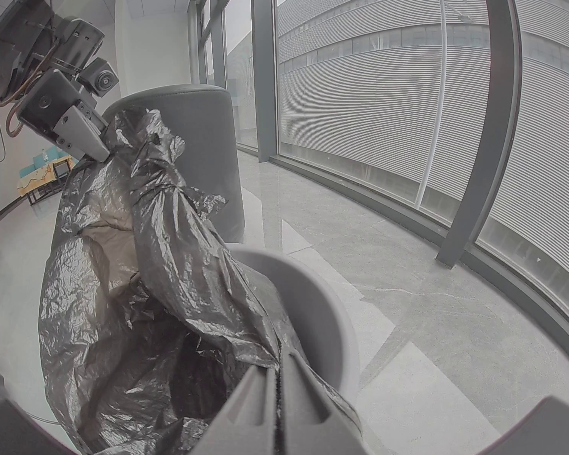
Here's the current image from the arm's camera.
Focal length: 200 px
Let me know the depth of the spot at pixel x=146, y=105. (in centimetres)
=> I'd say 27.7 centimetres.
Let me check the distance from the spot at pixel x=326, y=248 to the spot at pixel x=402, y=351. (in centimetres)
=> I get 36.1 centimetres.
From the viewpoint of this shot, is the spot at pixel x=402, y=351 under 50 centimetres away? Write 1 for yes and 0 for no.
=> 1
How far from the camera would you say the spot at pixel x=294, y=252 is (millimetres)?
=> Depth: 595 millimetres.
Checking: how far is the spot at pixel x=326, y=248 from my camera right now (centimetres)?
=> I'd say 61.2 centimetres.
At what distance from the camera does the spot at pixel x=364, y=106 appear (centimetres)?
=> Somewhere near 77.5 centimetres.
